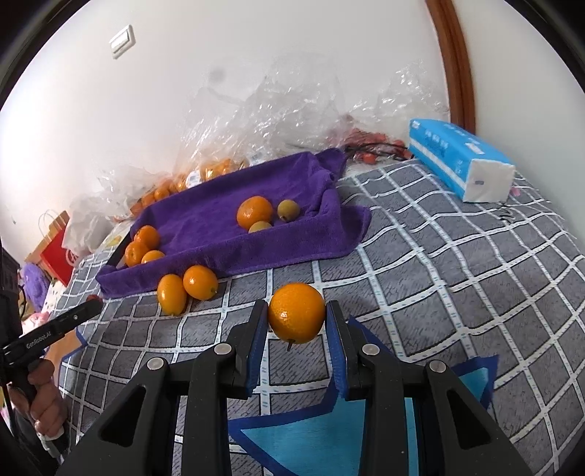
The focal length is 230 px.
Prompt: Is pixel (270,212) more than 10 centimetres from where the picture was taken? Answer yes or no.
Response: yes

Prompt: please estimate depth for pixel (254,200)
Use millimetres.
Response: ~245 millimetres

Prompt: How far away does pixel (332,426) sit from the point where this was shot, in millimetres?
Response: ~92 millimetres

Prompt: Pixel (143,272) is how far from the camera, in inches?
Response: ~8.3 inches

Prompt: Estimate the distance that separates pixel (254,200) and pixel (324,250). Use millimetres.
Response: ~103 millimetres

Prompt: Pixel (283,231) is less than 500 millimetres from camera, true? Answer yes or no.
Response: yes

